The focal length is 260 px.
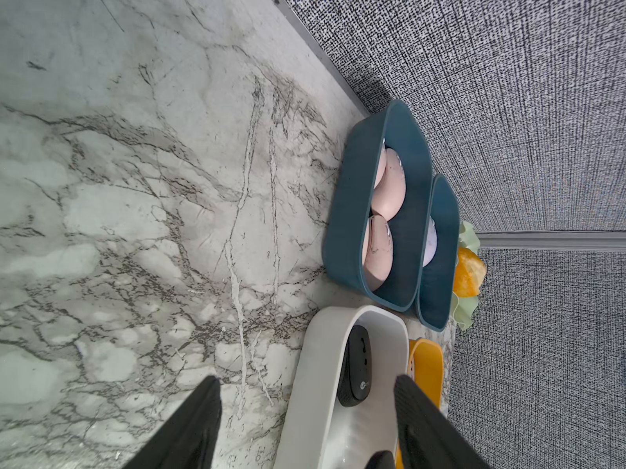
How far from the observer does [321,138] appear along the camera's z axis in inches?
12.70

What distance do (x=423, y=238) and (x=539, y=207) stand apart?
43.0cm

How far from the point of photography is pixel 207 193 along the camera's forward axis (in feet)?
0.708

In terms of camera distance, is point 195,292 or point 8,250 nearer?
point 8,250

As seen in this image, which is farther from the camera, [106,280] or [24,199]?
[106,280]

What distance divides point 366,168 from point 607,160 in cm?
44.8

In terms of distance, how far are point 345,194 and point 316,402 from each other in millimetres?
209

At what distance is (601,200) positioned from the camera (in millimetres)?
552

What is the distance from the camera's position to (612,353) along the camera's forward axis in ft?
1.984

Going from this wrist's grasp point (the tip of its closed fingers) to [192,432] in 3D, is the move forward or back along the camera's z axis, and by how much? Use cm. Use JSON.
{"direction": "back", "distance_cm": 2.3}

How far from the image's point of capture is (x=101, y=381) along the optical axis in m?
0.163

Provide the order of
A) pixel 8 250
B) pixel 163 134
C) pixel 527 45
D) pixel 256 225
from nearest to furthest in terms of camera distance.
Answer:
1. pixel 8 250
2. pixel 163 134
3. pixel 256 225
4. pixel 527 45

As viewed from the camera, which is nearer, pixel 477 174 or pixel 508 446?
pixel 477 174

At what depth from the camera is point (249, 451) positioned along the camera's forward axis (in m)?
0.246

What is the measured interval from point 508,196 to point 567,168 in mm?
127

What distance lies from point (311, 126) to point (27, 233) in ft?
0.851

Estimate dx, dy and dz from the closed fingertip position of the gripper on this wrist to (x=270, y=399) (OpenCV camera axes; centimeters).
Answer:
(-4.0, 10.7, 17.1)

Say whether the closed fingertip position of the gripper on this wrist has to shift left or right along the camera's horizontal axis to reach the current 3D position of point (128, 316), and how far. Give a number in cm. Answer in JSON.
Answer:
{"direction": "left", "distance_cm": 12.3}

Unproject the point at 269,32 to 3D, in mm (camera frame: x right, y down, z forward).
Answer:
(-44, -190, 265)

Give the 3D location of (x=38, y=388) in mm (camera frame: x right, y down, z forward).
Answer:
(-157, 82, 141)

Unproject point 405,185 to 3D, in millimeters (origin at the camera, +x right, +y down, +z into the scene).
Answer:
(148, -73, 428)

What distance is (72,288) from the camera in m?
0.153

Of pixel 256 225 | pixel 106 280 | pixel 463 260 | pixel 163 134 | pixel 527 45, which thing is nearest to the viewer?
pixel 106 280

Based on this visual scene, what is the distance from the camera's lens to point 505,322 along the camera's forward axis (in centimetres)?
73.2

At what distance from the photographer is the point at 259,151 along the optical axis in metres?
0.256

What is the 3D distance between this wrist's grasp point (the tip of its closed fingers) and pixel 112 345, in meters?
0.149

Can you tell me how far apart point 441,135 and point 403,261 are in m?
0.233
